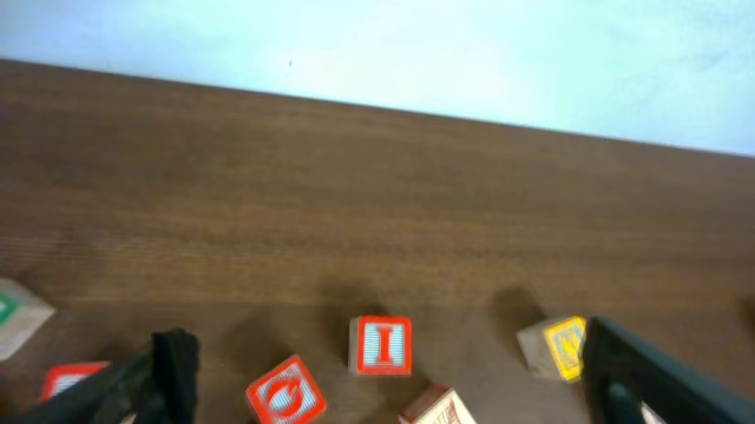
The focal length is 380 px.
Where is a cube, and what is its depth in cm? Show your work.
Pixel: (379, 333)
Opposite edges: (380, 316), (380, 375)
Apparent size = 375 - 316 = 59 px
Physical size ≈ 3.1 cm
Depth = focal length * physical size / apparent size = 380 * 3.1 / 59 = 20.0 cm
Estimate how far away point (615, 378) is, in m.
0.08
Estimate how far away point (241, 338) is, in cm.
22.3
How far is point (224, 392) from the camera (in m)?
0.21
